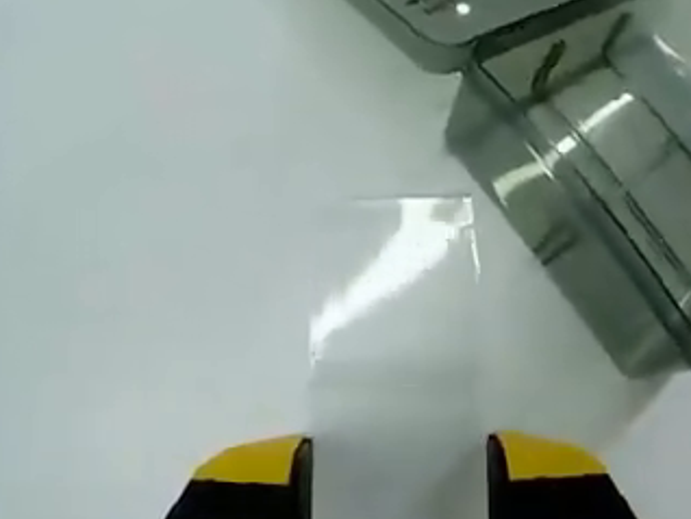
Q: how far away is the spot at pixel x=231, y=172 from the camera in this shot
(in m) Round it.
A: I'd estimate 0.15 meters.
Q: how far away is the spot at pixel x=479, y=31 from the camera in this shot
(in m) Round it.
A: I'd estimate 0.14 meters.
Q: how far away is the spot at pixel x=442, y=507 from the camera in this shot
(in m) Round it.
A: I'd estimate 0.12 meters.
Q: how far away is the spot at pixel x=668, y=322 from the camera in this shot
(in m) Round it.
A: I'd estimate 0.09 meters.
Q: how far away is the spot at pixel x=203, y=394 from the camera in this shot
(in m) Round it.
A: I'd estimate 0.13 meters.
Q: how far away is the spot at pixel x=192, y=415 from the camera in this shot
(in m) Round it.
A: I'd estimate 0.13 meters.
